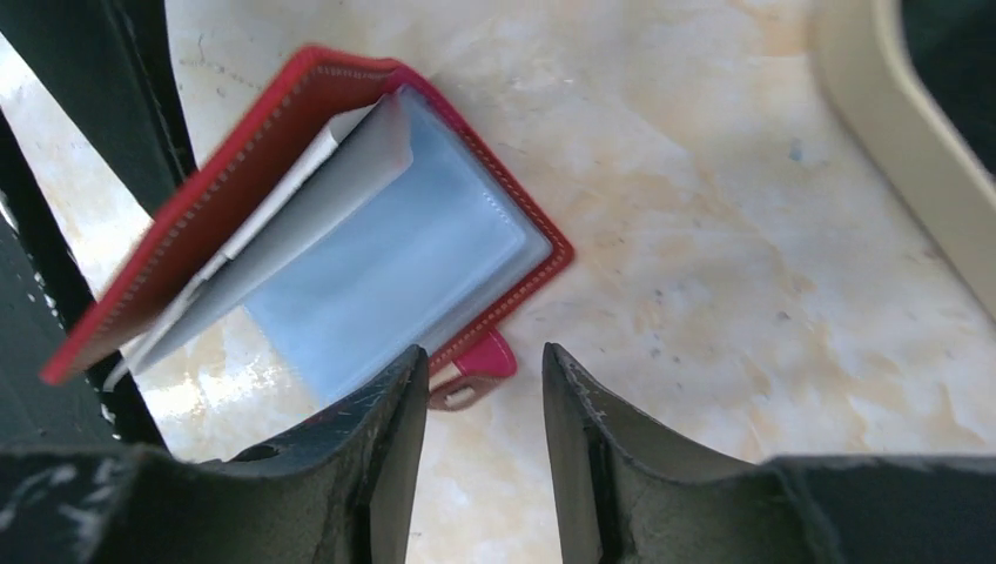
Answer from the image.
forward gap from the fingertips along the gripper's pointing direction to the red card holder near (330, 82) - 1.5 centimetres
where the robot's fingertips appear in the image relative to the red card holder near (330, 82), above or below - below
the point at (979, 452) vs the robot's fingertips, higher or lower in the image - lower
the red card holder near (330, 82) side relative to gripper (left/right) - left
